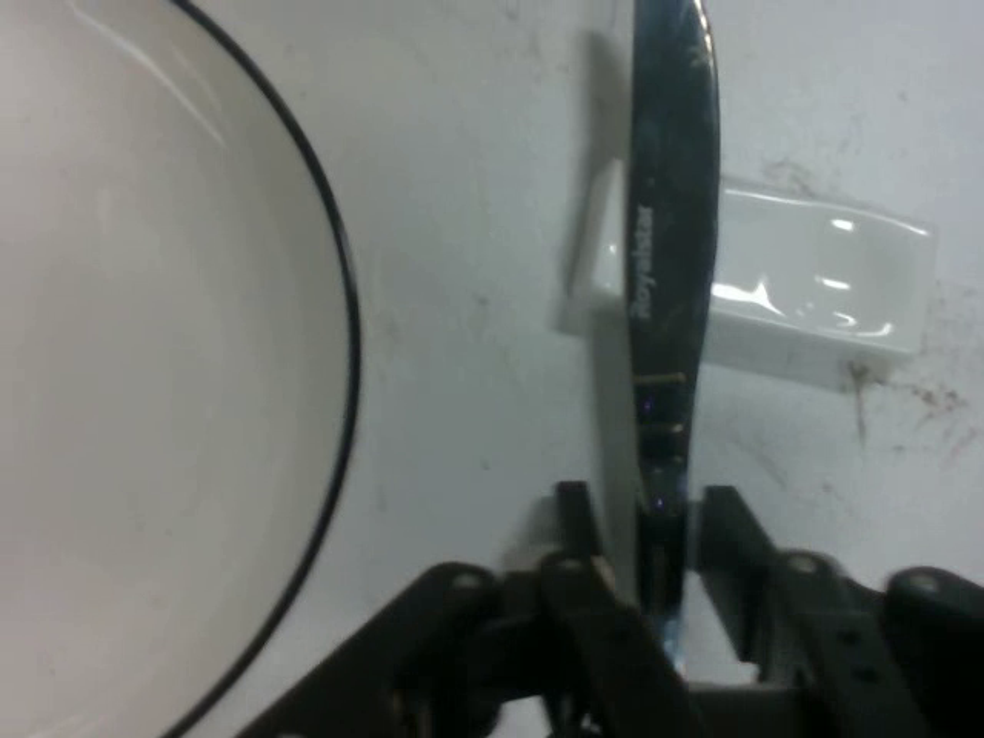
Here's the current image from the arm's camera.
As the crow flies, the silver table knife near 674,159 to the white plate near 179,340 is 4.3 inches.
